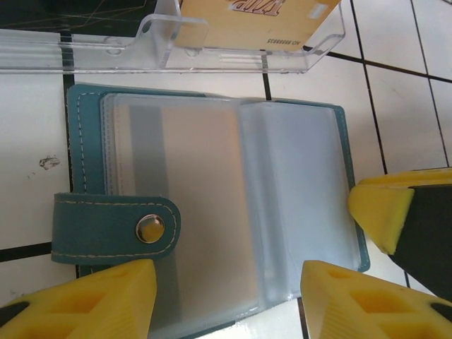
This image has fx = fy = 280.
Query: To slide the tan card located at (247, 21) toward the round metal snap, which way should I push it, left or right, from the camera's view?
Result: Left
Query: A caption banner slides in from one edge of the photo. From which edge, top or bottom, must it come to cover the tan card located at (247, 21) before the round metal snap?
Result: Top
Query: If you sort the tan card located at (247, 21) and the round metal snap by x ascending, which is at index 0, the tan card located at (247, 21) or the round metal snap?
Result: The round metal snap
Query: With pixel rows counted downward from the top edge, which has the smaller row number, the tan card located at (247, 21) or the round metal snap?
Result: The tan card
